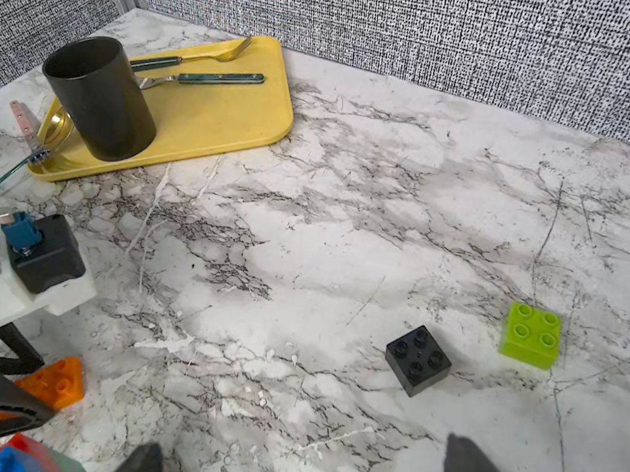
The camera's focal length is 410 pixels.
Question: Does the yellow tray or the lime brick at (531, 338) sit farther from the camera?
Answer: The yellow tray

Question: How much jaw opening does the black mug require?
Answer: About 74 mm

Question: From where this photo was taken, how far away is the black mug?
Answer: About 397 mm

